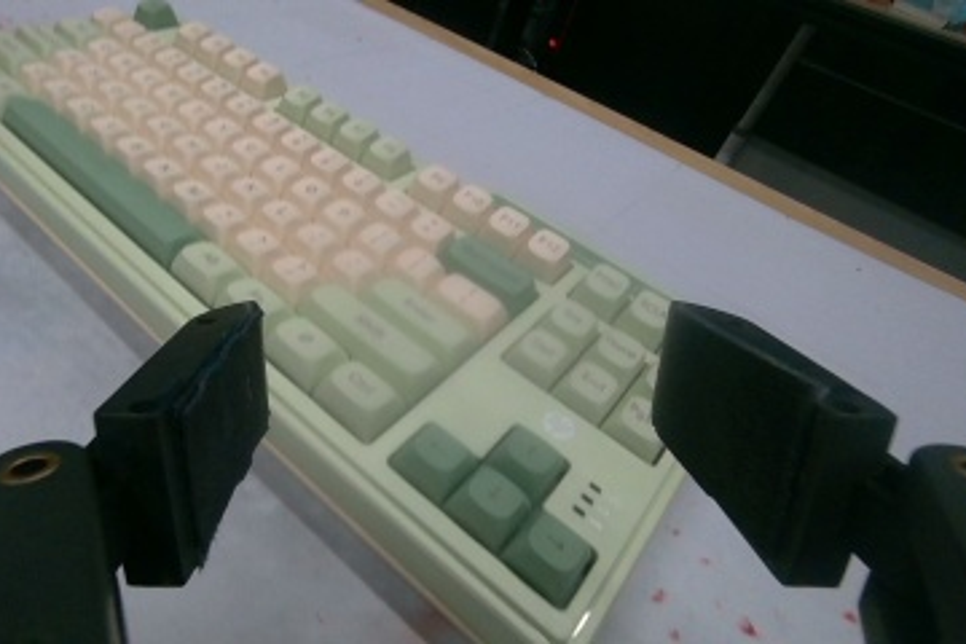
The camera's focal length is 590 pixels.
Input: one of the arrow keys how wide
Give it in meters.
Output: 0.017 m
